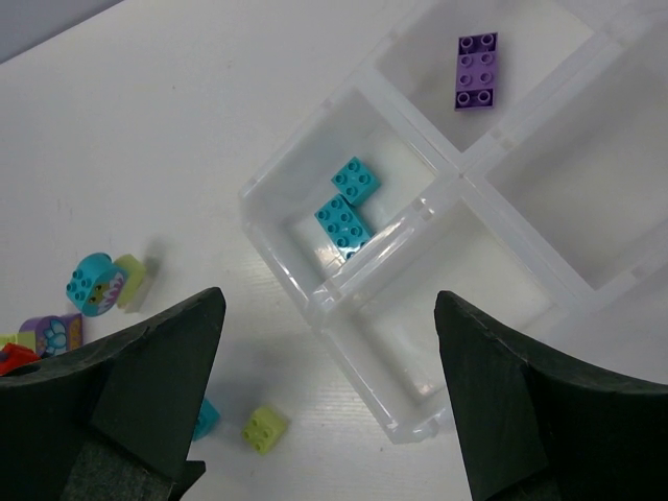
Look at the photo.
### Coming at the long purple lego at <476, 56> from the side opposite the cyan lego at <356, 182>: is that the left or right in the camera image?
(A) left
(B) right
B

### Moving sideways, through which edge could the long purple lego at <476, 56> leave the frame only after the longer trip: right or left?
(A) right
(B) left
B

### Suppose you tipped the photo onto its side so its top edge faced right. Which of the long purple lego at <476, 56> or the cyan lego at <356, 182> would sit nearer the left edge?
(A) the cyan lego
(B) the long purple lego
A

